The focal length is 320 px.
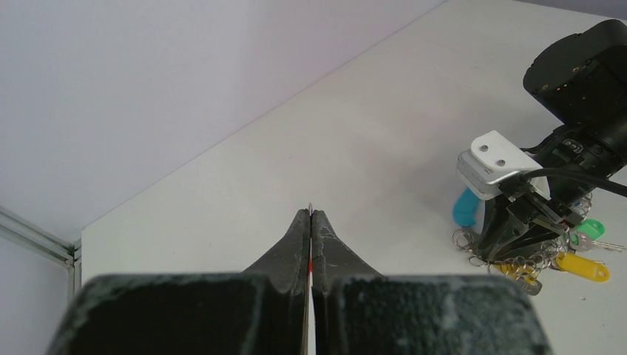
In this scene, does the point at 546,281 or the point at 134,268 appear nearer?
the point at 546,281

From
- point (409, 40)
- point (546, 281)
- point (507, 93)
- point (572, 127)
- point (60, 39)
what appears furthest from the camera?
point (409, 40)

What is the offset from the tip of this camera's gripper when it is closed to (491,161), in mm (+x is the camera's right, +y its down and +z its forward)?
(145, -33, 109)

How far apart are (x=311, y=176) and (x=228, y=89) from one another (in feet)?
0.876

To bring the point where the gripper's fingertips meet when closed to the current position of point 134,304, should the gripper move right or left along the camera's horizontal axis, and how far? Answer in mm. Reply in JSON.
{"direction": "left", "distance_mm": 16}

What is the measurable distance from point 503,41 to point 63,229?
98.1cm

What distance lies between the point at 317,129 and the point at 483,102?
0.307m

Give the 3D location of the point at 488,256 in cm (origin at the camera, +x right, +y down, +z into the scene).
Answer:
(20.3, 9.0, 37.4)

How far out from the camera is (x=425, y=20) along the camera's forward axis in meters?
0.793

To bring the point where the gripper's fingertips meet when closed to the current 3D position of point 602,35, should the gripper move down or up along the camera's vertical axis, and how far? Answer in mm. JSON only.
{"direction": "up", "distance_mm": 123}

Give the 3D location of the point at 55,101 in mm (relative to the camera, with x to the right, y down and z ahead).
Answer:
(-431, -130, 523)

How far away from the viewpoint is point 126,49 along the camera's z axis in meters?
0.534

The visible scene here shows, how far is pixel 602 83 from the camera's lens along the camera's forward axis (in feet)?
0.791

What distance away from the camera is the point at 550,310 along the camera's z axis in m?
0.341

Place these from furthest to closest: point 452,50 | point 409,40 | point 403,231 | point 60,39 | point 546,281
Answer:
point 409,40 → point 452,50 → point 60,39 → point 403,231 → point 546,281

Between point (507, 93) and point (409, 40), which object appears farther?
point (409, 40)

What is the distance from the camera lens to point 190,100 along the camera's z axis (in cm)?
63.3

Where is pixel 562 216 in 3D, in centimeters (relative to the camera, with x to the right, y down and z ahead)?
(20.9, 3.0, 26.8)

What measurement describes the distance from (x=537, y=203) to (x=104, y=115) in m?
0.660

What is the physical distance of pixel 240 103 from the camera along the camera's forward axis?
2.267ft

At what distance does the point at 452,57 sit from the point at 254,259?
567 mm

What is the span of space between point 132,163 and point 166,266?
9.45 inches

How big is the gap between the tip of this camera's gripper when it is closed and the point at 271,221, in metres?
0.392

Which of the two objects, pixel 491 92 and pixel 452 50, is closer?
pixel 491 92

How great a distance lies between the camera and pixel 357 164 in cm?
55.6

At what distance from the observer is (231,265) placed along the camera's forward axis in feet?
1.644

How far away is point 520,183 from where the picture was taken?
0.833 ft
